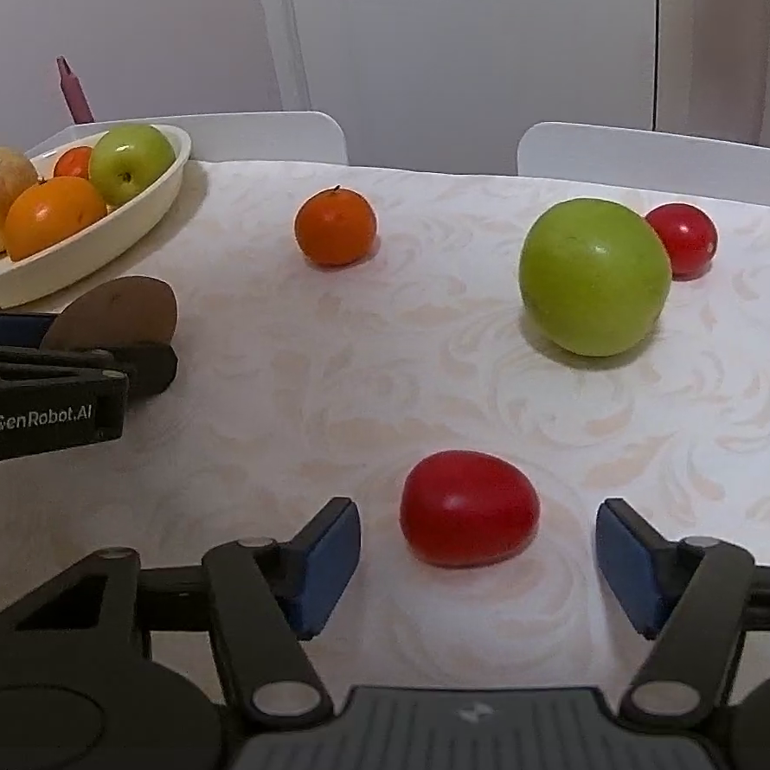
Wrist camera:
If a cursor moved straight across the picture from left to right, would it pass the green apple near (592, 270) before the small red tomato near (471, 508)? No
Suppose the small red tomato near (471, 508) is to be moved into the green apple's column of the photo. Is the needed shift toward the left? No
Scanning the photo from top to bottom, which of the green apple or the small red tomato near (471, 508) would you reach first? The green apple
